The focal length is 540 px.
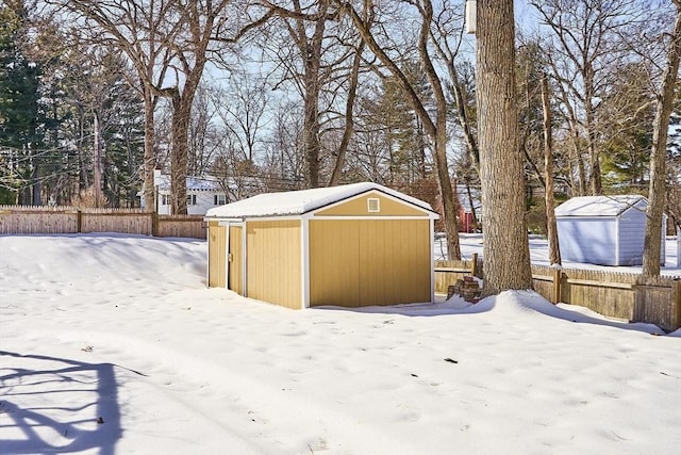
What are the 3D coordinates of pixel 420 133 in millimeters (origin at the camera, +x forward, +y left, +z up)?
(25609, -3804, 4434)

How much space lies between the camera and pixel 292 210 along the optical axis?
28.2 feet

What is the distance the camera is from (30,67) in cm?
2578

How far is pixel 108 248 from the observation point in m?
14.9

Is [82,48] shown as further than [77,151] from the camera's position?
No

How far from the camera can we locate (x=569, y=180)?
22156 mm

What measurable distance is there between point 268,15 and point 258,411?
34.3 ft

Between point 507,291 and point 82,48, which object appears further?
point 82,48

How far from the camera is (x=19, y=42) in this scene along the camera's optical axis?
14.0m

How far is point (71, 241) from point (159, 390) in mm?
12706

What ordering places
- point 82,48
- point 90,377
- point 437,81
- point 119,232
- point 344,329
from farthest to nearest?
point 119,232
point 82,48
point 437,81
point 344,329
point 90,377

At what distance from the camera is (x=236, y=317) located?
7.98 meters

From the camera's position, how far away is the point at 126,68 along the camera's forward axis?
20.3 m

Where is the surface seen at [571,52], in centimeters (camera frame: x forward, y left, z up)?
(1869, -800, 603)

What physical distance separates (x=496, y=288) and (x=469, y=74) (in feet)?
65.1

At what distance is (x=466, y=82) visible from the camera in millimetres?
25562

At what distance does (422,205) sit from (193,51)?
9045 millimetres

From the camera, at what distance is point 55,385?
428cm

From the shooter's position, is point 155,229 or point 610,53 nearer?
point 610,53

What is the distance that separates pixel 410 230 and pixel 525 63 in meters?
10.4

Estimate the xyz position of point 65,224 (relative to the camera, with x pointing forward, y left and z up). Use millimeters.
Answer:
(17047, 8670, 101)

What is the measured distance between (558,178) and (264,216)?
637 inches

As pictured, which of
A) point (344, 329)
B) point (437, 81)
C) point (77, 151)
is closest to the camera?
point (344, 329)
